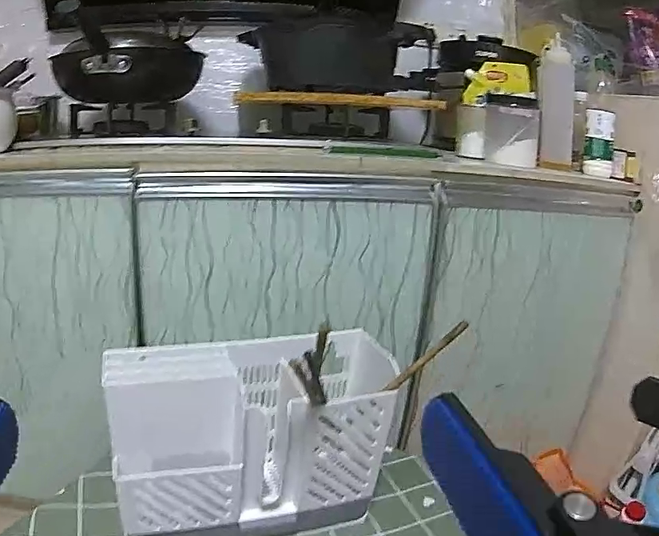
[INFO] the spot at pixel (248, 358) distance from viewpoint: 0.430 metres
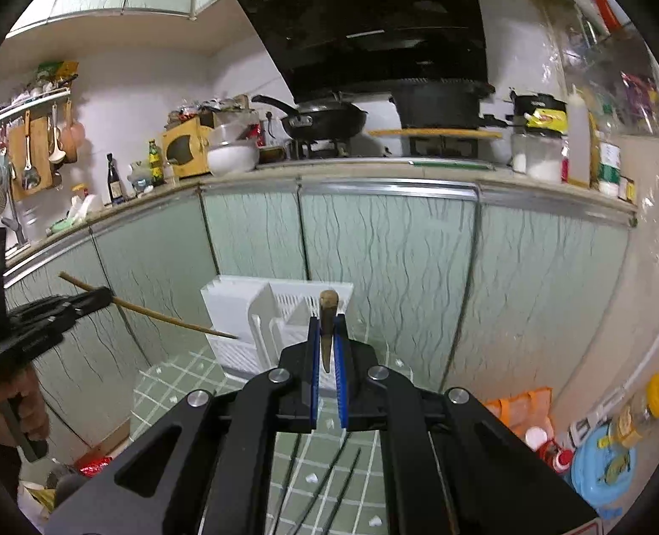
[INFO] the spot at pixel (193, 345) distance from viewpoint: 0.931 metres
